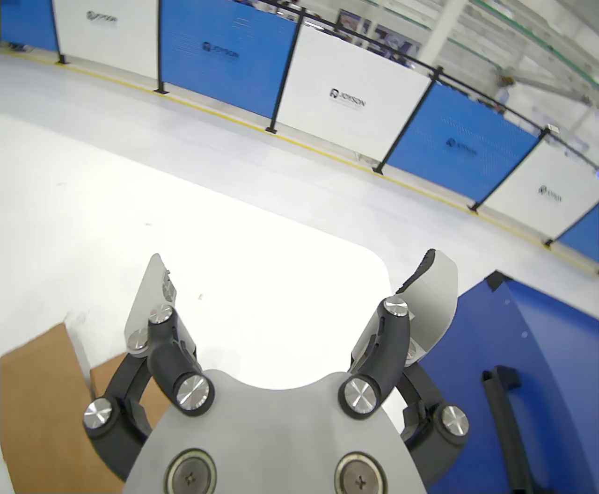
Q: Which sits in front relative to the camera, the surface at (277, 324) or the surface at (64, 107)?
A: The surface at (277, 324).
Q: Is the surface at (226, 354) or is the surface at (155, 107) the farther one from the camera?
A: The surface at (155, 107).
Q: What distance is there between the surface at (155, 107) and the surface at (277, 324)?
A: Roughly 2.84 meters.
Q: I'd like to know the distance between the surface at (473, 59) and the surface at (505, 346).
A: Roughly 3.71 meters.
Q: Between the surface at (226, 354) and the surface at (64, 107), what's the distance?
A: Roughly 2.75 meters.
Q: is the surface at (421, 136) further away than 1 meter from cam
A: Yes.
